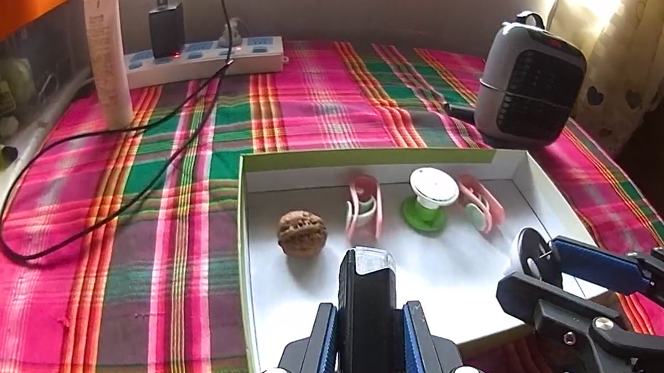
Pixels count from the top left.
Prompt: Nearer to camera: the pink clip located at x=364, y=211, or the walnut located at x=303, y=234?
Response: The walnut

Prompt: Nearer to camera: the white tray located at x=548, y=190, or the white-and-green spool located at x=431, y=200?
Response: The white-and-green spool

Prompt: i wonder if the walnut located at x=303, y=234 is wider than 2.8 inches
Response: No

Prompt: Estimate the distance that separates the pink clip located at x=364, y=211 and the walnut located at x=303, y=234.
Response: 2.0 inches

